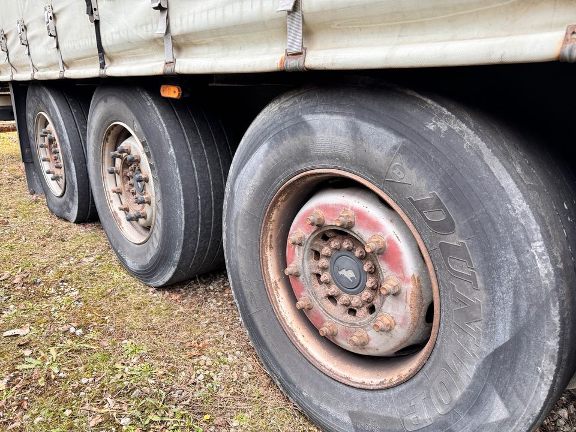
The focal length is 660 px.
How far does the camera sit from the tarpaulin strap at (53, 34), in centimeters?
approx. 377.0 centimeters
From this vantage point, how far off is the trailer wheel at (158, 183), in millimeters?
approx. 3388 millimeters
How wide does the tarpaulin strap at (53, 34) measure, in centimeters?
approx. 4.9 centimeters
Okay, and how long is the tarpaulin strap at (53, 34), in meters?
approx. 0.424 meters
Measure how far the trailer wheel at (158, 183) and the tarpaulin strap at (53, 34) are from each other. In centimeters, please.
approx. 116.2 centimeters
